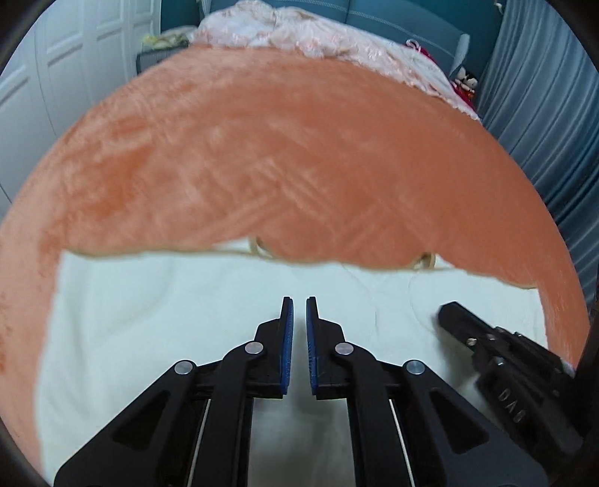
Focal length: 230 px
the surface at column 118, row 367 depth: 103 mm
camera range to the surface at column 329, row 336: 88 mm
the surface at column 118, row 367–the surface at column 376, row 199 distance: 315 mm
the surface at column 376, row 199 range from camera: 279 mm
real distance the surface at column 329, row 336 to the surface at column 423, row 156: 435 mm
